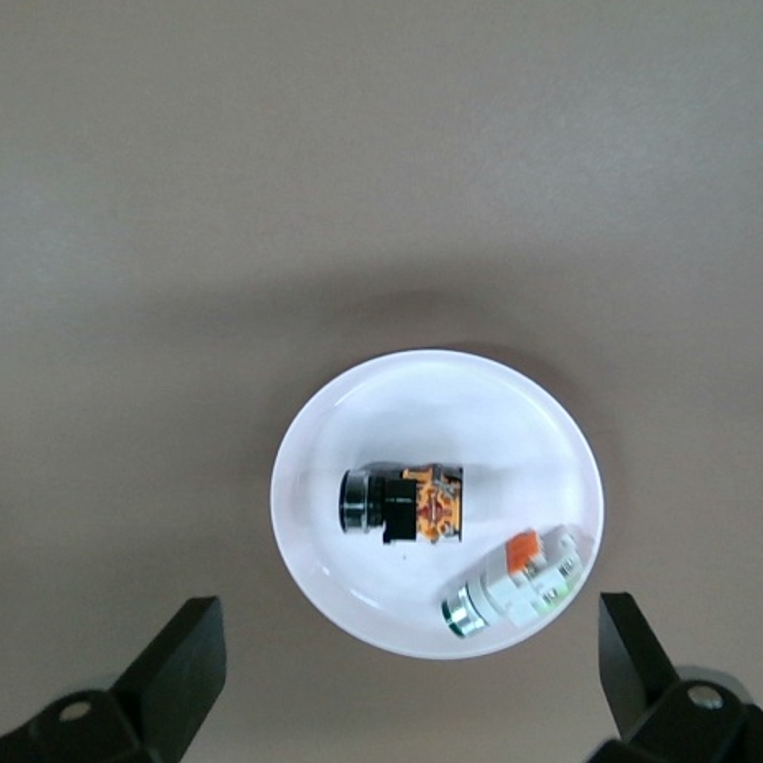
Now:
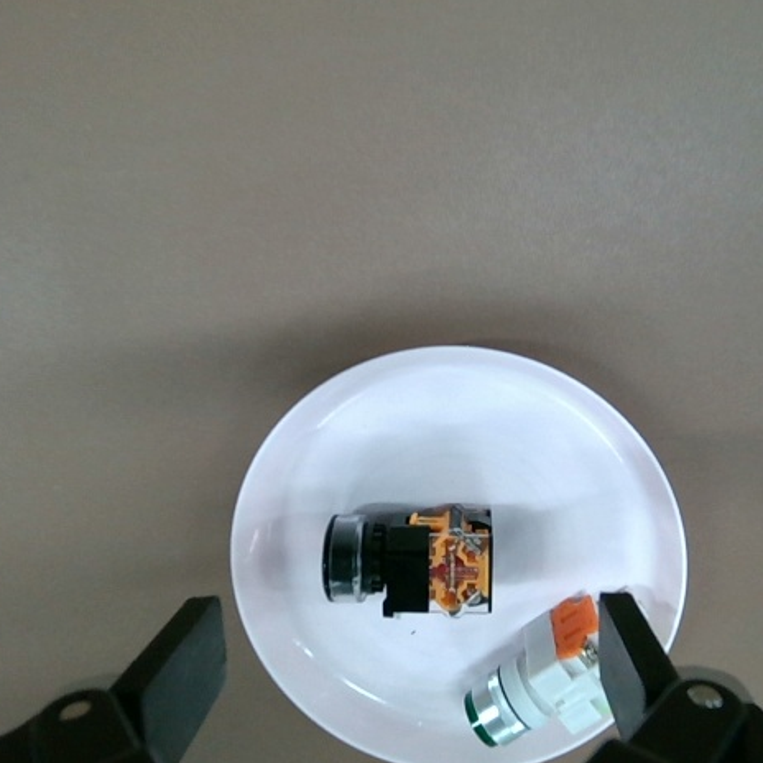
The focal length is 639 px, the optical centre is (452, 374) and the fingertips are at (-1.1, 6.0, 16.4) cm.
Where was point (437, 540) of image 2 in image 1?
[422, 489]
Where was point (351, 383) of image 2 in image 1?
[360, 374]
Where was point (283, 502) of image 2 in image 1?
[308, 460]
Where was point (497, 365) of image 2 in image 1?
[471, 364]
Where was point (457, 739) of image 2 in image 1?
[436, 634]
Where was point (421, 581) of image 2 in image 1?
[411, 518]
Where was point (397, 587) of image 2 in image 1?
[393, 523]
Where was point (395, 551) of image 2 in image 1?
[392, 498]
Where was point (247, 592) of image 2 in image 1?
[282, 527]
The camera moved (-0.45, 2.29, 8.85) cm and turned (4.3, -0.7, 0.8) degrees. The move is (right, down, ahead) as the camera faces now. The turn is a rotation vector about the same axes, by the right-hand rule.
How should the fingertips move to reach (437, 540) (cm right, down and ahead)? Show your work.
In image 1: (422, 489)
Lens distortion: small
Without the rotation = (422, 489) rotated by (-4.3, 0.7, -0.8) degrees = (431, 540)
Parallax in x = 431 - 437 = -6 px, too small to triangulate
Depth by eye ~ 24.5 cm
Right of the camera = (x - centre x) * depth / focal length = (437 - 452) * 24.5 / 639 = -0.6 cm
Down from the camera = (y - centre y) * depth / focal length = (540 - 374) * 24.5 / 639 = 6.4 cm
From the fingertips = (right, down, depth) - fingertips = (-0.6, 6.4, 24.5) - (-1.1, 6.0, 16.4) = (0.5, 0.4, 8.1) cm
Is that point where the fingertips would close? no
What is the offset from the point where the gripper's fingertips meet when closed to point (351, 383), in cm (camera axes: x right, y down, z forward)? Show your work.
In image 1: (360, 374)
Lens distortion: small
Without the rotation = (360, 374) rotated by (-4.3, 0.7, -0.8) degrees = (368, 423)
Parallax in y = 423 - 383 = 40 px
Pixels from centre = 423 - 374 = 49 px
Depth = (focal length * move down - pixels from centre * move ahead) / parallax = (639 * 2.29 - 49 * 8.85) / 40 = (1463.31 - 433.65) / 40 = 1029.66 / 40 = 25.7 cm
Right of the camera = (x - centre x) * depth / focal length = (351 - 452) * 25.7 / 639 = -4.1 cm
Down from the camera = (y - centre y) * depth / focal length = (383 - 374) * 25.7 / 639 = 0.4 cm
From the fingertips = (right, down, depth) - fingertips = (-4.1, 0.4, 25.7) - (-1.1, 6.0, 16.4) = (-3.0, -5.6, 9.3) cm
Is that point where the fingertips would close? no
